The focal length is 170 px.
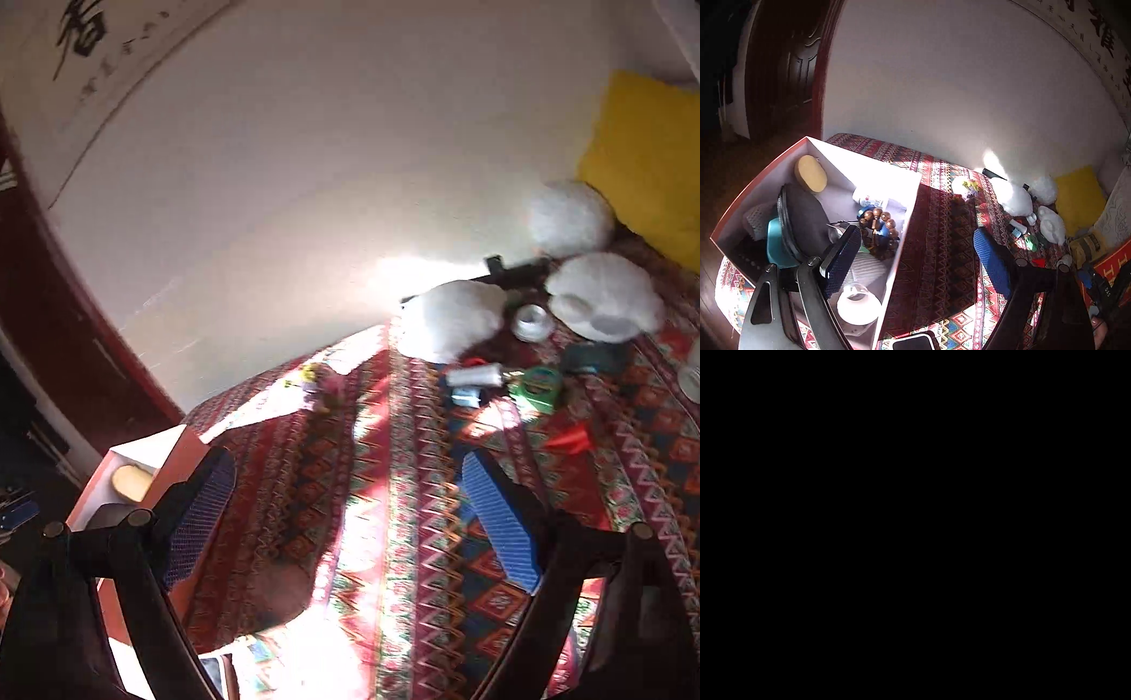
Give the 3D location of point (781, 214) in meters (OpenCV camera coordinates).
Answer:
(-0.227, 0.055, 0.209)

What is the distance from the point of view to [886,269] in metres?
0.285

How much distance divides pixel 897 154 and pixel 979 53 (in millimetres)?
511

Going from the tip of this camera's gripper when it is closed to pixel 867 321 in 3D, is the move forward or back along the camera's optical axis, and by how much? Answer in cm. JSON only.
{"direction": "forward", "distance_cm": 4.2}

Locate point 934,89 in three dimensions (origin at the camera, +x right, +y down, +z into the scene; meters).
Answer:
(0.068, -0.359, 0.576)

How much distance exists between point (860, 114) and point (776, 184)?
1.709ft

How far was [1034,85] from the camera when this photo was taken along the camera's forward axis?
467mm

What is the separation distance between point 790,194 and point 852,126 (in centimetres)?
56.9

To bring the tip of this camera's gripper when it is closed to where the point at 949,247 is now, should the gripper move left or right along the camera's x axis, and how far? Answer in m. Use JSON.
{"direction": "right", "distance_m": 0.082}

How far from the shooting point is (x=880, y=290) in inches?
9.94

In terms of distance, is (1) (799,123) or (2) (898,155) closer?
(2) (898,155)

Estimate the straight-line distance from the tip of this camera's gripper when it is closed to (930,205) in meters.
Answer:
0.350

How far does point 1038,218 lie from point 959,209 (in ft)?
1.358

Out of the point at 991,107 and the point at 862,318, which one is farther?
the point at 991,107

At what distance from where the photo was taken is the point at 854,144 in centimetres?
60.9

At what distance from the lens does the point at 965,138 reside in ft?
2.231

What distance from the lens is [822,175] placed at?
380mm

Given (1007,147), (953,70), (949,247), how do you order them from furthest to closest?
(1007,147)
(953,70)
(949,247)

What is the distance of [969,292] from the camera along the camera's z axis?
30.5 centimetres

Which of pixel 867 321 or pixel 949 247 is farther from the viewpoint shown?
pixel 949 247

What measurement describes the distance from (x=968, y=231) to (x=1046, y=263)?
0.364m

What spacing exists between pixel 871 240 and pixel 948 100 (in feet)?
1.843

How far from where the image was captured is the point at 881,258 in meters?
0.295

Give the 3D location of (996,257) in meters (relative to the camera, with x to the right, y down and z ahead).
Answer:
(0.044, 0.042, 0.079)

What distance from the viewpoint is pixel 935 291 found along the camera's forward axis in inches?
11.57

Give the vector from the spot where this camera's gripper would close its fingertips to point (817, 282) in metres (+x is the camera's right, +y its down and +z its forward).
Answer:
(-0.045, 0.011, -0.074)

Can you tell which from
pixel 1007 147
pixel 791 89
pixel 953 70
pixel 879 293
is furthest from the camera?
pixel 791 89
